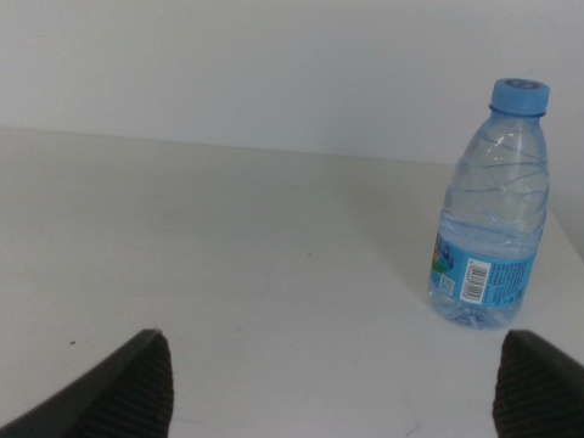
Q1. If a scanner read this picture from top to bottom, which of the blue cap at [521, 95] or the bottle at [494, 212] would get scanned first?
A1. the blue cap

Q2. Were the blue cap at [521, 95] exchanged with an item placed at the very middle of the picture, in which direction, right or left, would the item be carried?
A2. right

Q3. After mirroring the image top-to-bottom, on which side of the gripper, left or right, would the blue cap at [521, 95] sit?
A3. right

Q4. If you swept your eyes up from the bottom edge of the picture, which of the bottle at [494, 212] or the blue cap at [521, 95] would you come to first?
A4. the bottle

